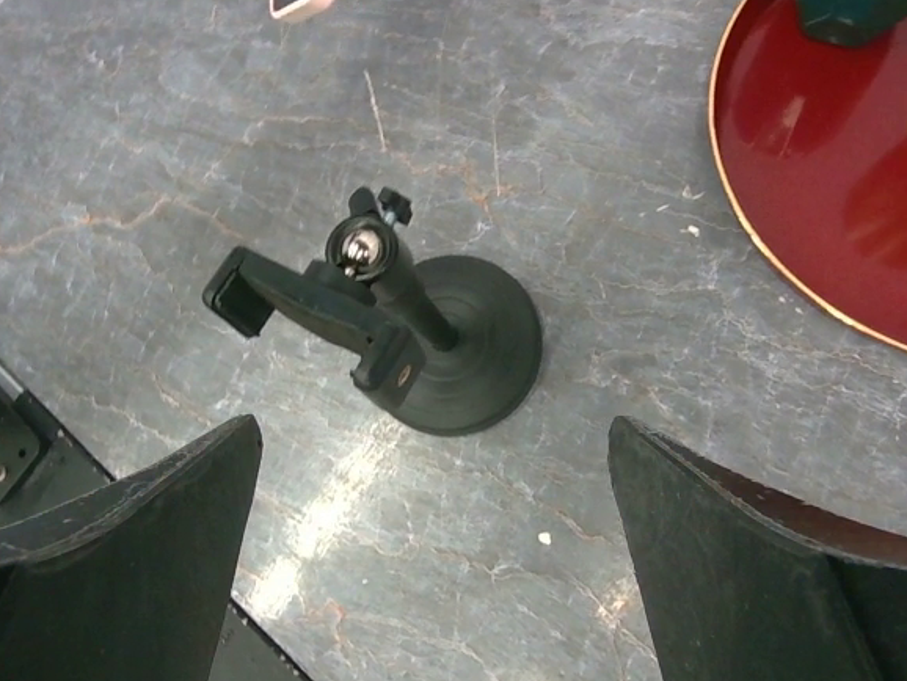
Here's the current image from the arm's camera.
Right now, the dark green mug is 35.9 cm from the gripper tips.
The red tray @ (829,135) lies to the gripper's right.
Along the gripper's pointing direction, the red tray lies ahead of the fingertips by 24.7 cm.
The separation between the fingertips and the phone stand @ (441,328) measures 18.3 cm.
